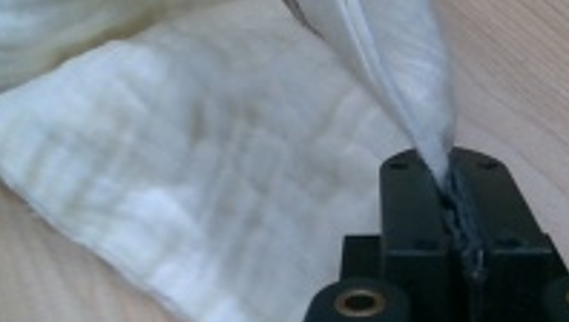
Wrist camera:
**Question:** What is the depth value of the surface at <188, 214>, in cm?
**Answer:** About 18.8 centimetres from the camera.

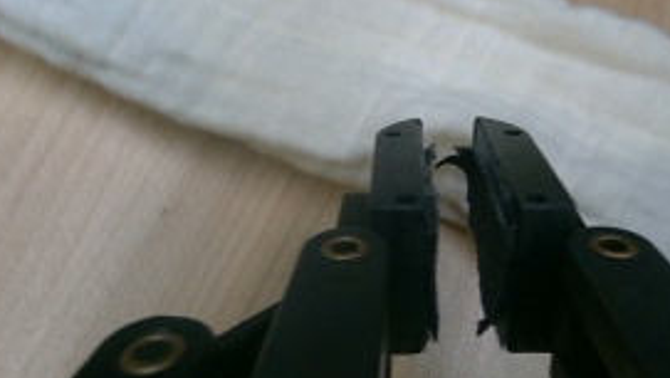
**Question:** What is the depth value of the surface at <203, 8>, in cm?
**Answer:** About 11.8 centimetres from the camera.

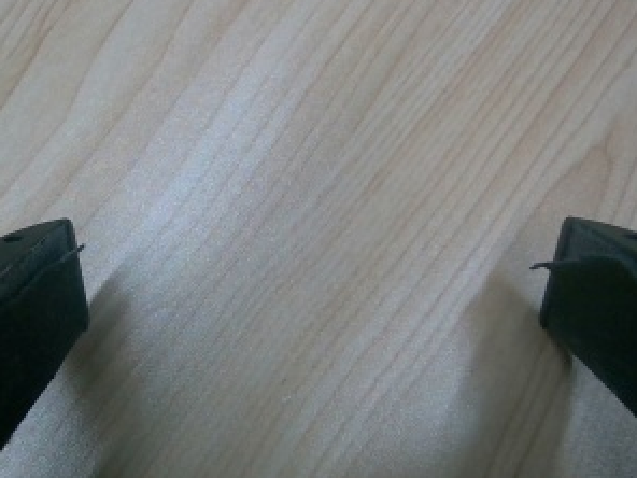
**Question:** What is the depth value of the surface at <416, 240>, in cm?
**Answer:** About 10.4 centimetres from the camera.

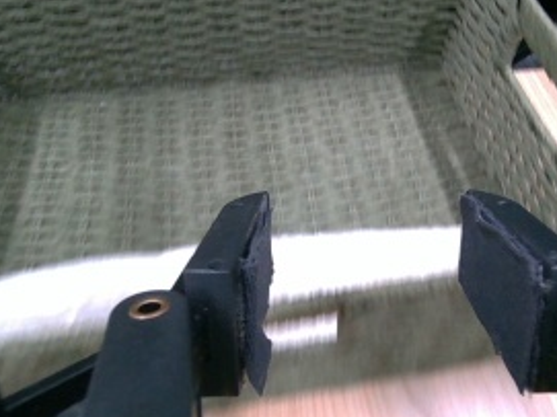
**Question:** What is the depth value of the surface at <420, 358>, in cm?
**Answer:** About 22.7 centimetres from the camera.

